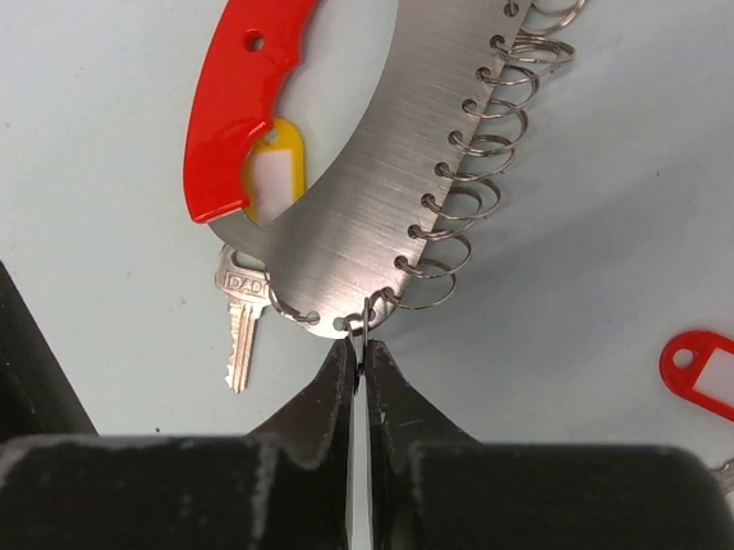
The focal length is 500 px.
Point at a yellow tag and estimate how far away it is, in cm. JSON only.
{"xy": [275, 169], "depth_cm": 16.4}
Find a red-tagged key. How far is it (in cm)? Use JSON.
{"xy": [715, 372], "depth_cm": 14.8}
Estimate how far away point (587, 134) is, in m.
0.15
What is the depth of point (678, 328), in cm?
15.1
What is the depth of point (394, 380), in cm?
10.8
